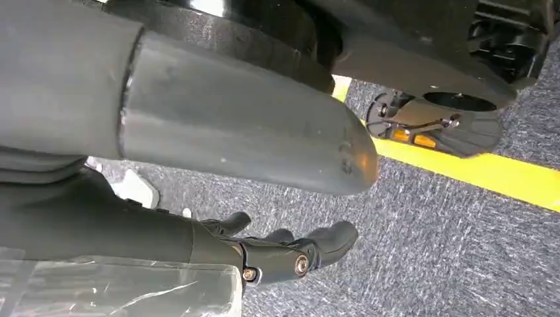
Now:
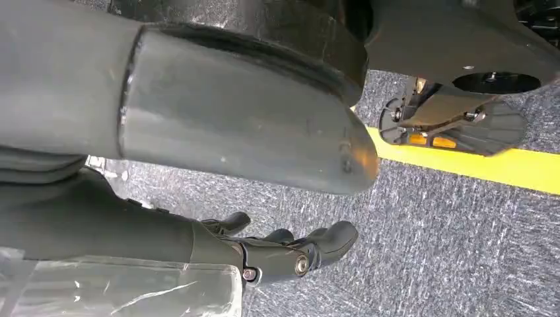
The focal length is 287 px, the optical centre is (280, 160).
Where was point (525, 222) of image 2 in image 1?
[488, 222]
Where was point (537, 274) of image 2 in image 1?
[491, 269]
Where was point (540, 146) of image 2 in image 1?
[511, 153]
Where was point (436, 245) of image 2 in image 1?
[406, 236]
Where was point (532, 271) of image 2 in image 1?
[487, 267]
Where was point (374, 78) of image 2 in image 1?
hidden
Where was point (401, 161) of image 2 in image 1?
[383, 155]
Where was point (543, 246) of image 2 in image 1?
[500, 244]
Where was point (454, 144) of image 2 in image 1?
[434, 144]
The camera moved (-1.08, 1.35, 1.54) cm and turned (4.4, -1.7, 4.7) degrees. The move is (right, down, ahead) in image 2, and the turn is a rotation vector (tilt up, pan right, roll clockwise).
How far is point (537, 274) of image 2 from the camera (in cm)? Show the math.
Same point in image 1: (491, 269)
Lens distortion: small
Without the rotation = (491, 269) rotated by (-4.4, 1.7, -4.7) degrees = (521, 279)
Parallax in x = 521 − 537 = -16 px
Pixels from centre = 521 − 280 = 241 px
Depth = (focal length × move right − pixels from centre × move ahead) / parallax = (287 × (-1.08) − 241 × 1.54) / (-16) = (-309.96 − 371.14) / (-16) = -681.1 / (-16) = 42.6 cm
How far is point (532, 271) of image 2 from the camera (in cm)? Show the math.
Same point in image 1: (487, 267)
Lens distortion: small
Without the rotation = (487, 267) rotated by (-4.4, 1.7, -4.7) degrees = (516, 277)
Parallax in x = 516 − 532 = -16 px
Pixels from centre = 516 − 280 = 236 px
Depth = (focal length × move right − pixels from centre × move ahead) / parallax = (287 × (-1.08) − 236 × 1.54) / (-16) = (-309.96 − 363.44) / (-16) = -673.4 / (-16) = 42.1 cm
